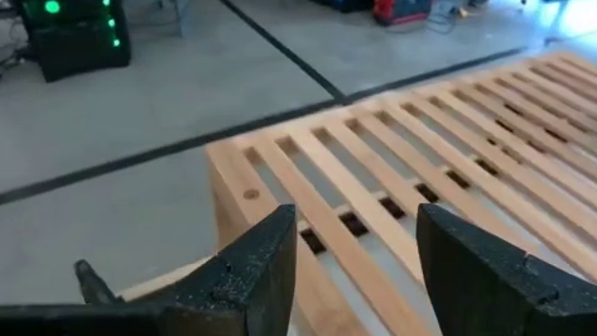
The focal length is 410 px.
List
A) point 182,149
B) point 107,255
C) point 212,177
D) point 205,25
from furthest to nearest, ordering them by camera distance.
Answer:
point 205,25 → point 182,149 → point 107,255 → point 212,177

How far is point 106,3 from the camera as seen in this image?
2.253 metres

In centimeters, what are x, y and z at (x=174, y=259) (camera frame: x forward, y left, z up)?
(137.3, 40.3, -29.8)

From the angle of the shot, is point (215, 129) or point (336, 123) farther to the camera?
point (215, 129)

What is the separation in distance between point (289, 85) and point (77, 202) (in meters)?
1.216

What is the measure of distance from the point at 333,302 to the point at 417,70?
2460 millimetres

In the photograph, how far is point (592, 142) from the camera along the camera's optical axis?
0.984 feet

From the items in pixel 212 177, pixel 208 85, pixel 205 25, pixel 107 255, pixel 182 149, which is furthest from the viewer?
pixel 205 25

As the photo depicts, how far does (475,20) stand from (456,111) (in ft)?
10.818

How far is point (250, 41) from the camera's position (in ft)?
9.015

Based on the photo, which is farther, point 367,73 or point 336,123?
point 367,73

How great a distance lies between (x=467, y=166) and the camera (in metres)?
0.268

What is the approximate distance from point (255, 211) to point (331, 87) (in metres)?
2.096

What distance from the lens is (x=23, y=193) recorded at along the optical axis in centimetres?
158.3

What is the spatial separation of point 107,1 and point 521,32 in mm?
2849

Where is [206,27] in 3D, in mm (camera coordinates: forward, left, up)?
(2919, 656, 1009)

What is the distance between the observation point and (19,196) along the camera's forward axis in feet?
5.175

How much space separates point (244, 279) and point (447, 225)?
47 mm

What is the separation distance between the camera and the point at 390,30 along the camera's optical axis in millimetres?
2931

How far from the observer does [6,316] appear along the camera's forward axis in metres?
0.037

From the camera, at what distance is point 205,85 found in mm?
2270

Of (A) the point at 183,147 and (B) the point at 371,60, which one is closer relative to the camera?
(A) the point at 183,147

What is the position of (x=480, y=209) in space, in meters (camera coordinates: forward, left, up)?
(0.237, -0.108, -0.024)
